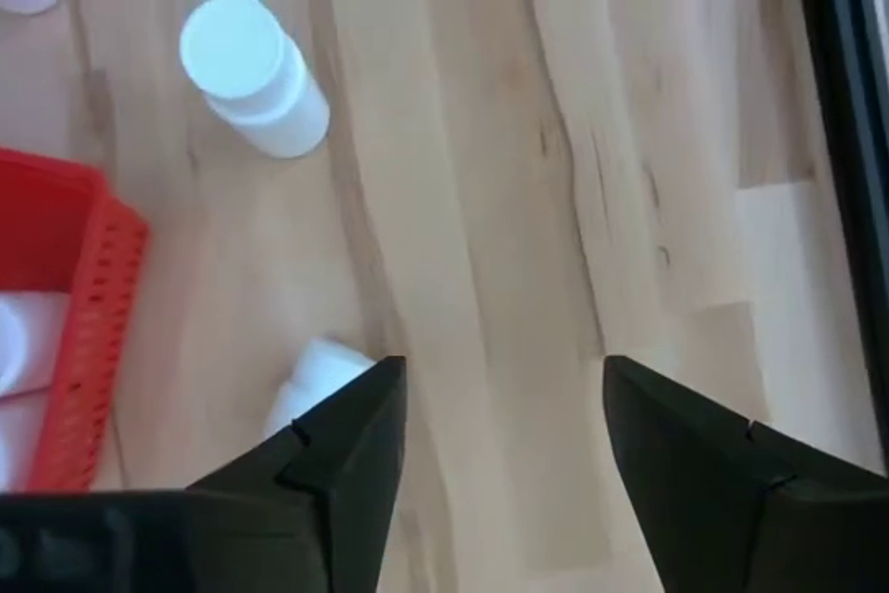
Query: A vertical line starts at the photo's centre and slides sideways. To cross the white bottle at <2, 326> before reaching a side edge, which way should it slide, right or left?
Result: left
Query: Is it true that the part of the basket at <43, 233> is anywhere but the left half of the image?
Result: no
